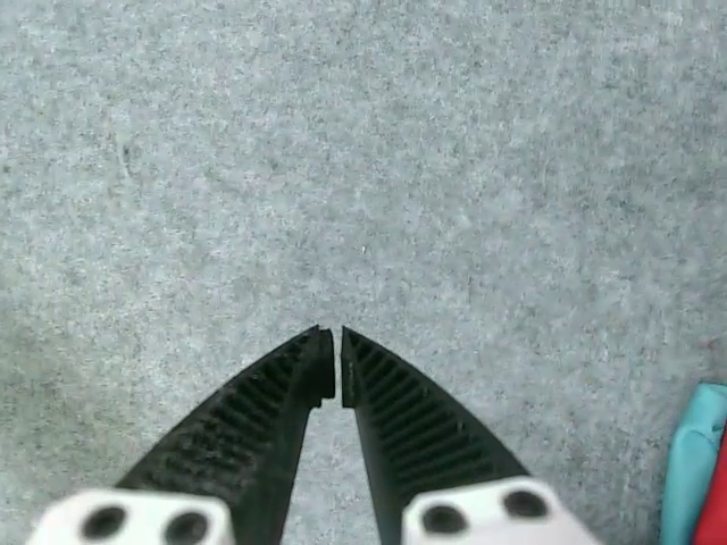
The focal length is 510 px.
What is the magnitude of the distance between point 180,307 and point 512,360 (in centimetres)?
18.4

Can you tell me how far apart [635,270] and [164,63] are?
267 millimetres

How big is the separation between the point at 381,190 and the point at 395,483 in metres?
0.197

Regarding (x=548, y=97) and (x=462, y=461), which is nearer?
(x=462, y=461)

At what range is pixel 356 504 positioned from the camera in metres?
0.288

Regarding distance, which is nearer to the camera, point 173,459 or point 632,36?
point 173,459

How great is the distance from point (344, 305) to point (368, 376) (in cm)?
16.2

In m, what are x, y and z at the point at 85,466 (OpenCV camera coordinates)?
(-0.163, 0.120, 0.311)

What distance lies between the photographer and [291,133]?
27.1 cm

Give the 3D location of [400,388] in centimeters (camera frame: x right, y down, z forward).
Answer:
(0.9, 2.6, 10.9)

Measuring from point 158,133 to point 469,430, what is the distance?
0.821 feet

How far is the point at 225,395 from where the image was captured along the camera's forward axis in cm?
10.5

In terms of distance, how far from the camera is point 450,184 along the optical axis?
0.863ft

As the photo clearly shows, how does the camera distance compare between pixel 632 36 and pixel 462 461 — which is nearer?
pixel 462 461

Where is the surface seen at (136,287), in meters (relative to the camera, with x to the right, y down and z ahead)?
(-0.125, 0.012, 0.295)

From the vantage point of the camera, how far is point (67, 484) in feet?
1.030

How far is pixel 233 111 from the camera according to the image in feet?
0.901

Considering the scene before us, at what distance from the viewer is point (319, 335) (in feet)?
0.428

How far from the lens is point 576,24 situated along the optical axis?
0.818 ft

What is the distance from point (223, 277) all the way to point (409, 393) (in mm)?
198

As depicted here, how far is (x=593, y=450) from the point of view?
27.0 cm
